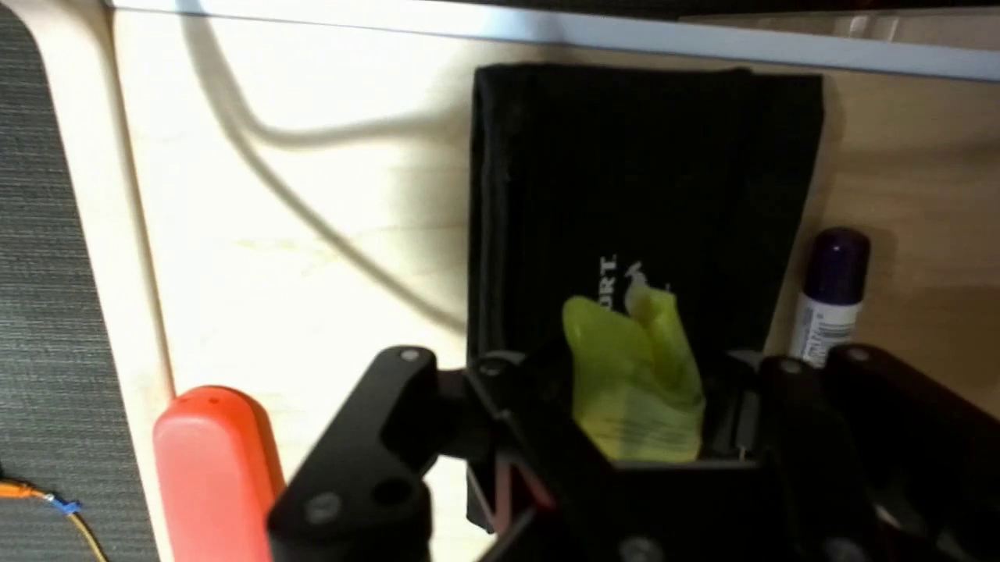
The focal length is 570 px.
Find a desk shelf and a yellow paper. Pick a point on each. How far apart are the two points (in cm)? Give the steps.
Desk shelf: at (273, 304), depth ≈ 20.5 cm
Yellow paper: at (637, 383), depth ≈ 13.8 cm
Gap across the image ≈ 11.5 cm
Depth gap = 20.5 - 13.8 = 6.7 cm
Straight-line distance = √(gap across the image² + depth gap²) = √(11.5² + 6.7²) = 13.3 cm
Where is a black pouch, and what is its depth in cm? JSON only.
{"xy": [648, 172], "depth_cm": 16.6}
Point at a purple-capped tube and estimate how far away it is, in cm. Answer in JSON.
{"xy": [832, 300], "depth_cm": 18.4}
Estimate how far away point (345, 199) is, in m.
0.190
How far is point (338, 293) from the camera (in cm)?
20.3
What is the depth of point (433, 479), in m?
0.117
